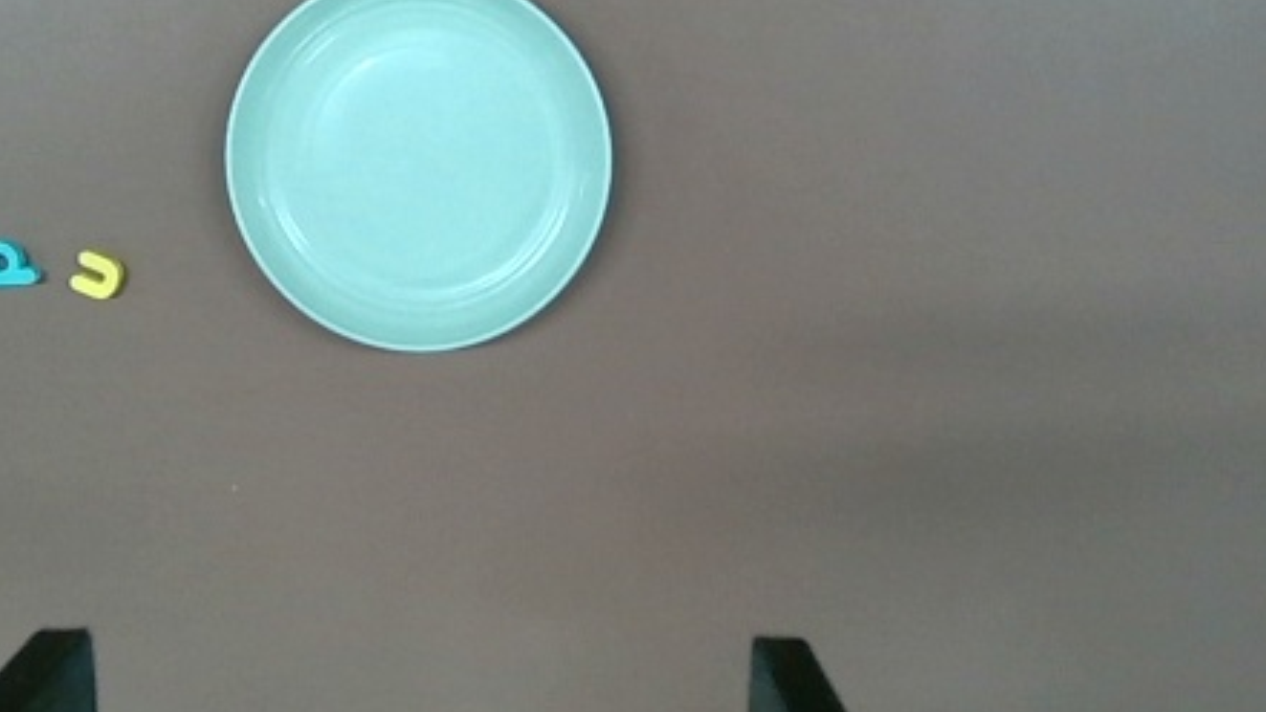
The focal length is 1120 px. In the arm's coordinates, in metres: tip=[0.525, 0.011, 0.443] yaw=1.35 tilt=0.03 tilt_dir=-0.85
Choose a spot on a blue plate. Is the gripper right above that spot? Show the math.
Blue plate: pixel (420, 159)
Where the gripper would land: (495, 251)
Gap right in the picture ~ -0.038 m
Gap up in the picture ~ 0.050 m
Picture right, in the arm's axes = (cos(yaw), sin(yaw)) = (cos(1.35), sin(1.35)) = (0.219, 0.976)
Picture up, in the arm's axes = (-sin(yaw), cos(yaw)) = (-0.976, 0.219)
Move = gap right * picture right + gap up * picture up = -0.038 * (0.219, 0.976) + 0.050 * (-0.976, 0.219) = (-0.057, -0.026) m
Target = tip + move = (0.525, 0.011) + (-0.057, -0.026) = (0.468, -0.015) m
Distance to move = sqrt((-0.057)**2 + (-0.026)**2) = 0.063 m
Lined up (within 0.02 m)? 0.063 >= 0.02, so no
